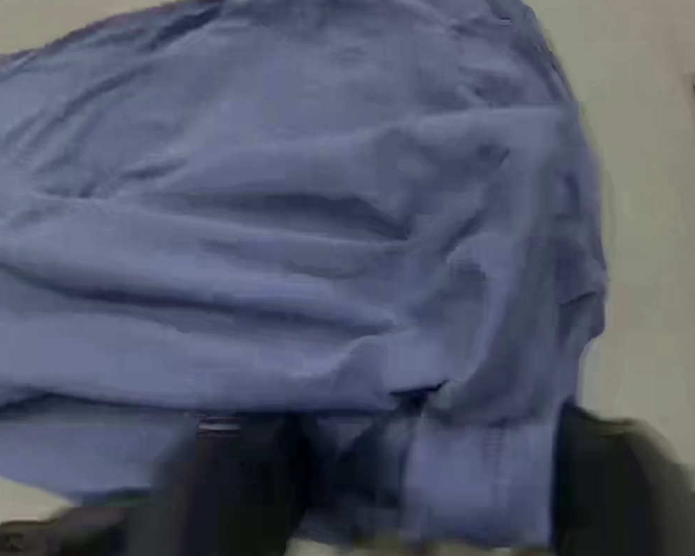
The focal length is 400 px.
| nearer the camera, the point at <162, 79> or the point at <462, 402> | point at <462, 402> |
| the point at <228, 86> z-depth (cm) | 15.2 |
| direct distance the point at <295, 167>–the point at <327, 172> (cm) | 1.1 |
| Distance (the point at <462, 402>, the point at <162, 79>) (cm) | 18.5 |
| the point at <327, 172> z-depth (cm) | 12.2 |
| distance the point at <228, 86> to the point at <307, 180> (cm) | 6.8 |
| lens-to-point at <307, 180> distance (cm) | 12.3 |
